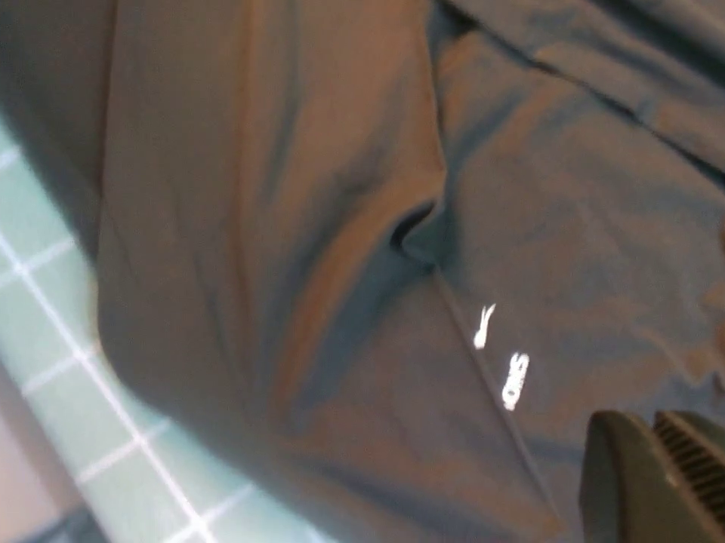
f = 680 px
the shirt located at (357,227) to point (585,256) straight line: 12.3cm.
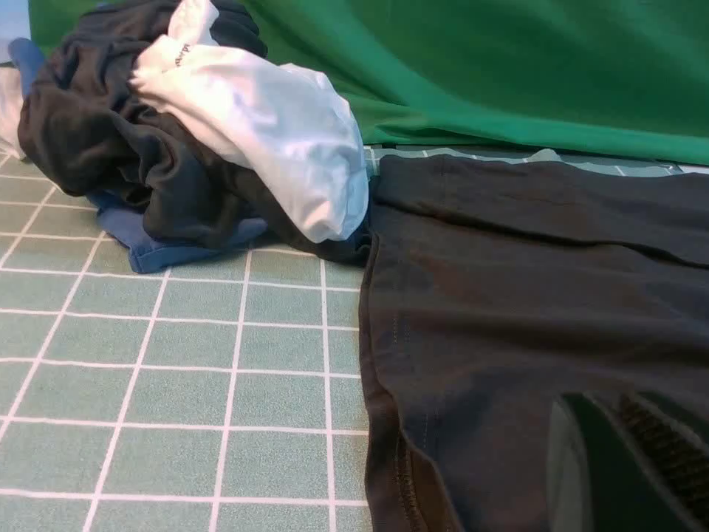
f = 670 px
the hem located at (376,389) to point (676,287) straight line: 23.2cm.
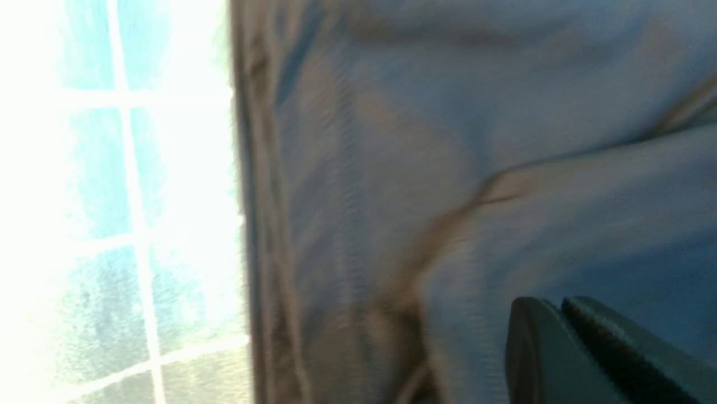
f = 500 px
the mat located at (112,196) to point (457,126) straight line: 10.7cm.
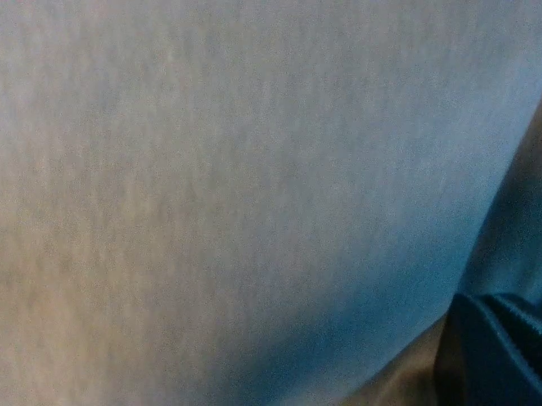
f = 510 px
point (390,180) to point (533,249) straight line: 4.1cm.
